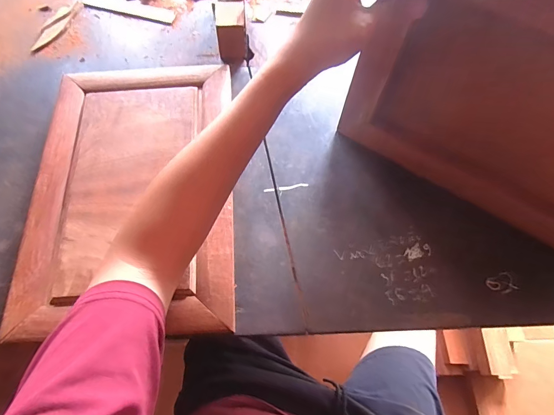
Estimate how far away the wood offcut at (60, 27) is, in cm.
54.6
